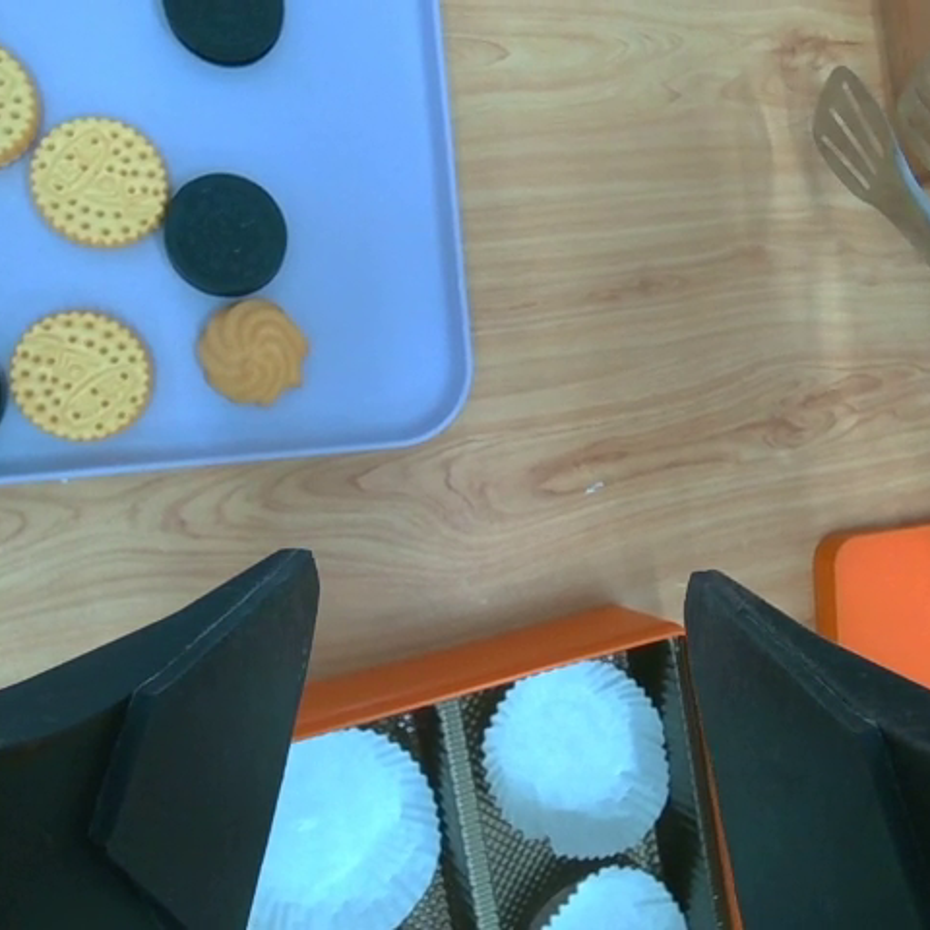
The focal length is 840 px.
For lining up with the lilac tray at pixel (324,121), which lateral direction is correct for the gripper?
[A] left
[B] right
Answer: A
Would the swirl cookie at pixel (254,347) come within reach after the fingertips travel 9.5 centimeters straight toward it?
[A] No
[B] Yes
Answer: A
In screen terms, is the lilac tray at pixel (324,121) up or down from the swirl cookie?
[A] up
[B] down
Answer: A
Is the gripper's fingertip position short of the lilac tray at pixel (324,121) after moving 10 centimeters forward?
[A] No
[B] Yes
Answer: B
